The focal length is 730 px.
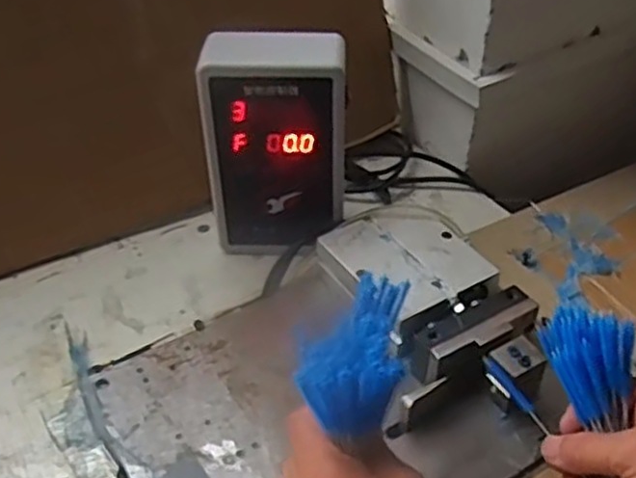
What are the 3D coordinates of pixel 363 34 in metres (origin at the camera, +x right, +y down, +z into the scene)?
(0.046, -0.206, 0.746)

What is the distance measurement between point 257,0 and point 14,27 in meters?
0.212

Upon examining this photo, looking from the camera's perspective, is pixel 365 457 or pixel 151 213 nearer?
pixel 365 457

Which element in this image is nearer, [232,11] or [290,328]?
[290,328]

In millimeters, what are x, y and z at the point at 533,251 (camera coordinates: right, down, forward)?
(189, 11, 639)

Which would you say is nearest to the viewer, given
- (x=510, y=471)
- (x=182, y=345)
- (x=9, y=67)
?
(x=510, y=471)

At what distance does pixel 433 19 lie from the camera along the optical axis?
0.703 metres

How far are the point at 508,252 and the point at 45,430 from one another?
39.6cm

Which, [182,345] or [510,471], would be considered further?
[182,345]

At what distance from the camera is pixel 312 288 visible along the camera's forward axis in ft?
1.944

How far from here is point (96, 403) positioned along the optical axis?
1.678 feet

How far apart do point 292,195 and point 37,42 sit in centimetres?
24.6

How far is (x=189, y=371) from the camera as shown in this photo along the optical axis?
0.533 m

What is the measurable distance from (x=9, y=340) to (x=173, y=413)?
6.37 inches

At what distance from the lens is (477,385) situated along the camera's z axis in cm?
50.1

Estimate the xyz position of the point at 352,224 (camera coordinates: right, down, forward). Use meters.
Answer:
(0.028, -0.012, 0.599)

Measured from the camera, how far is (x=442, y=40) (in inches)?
27.66

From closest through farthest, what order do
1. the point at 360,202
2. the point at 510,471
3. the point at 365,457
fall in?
the point at 365,457 < the point at 510,471 < the point at 360,202

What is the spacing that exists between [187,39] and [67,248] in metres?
0.212

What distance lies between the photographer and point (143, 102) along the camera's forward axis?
649 millimetres

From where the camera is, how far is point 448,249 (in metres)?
0.572

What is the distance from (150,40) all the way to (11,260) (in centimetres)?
22.4

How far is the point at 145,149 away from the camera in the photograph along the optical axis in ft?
2.169
